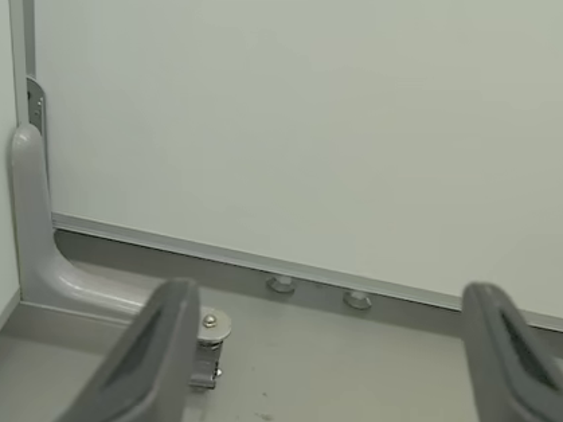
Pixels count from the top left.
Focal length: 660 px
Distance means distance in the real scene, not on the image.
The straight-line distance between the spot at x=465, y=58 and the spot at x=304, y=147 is 179 mm.
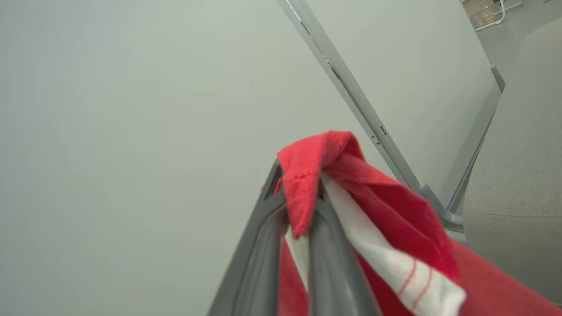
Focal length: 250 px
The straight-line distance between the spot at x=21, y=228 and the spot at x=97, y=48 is 309 mm.
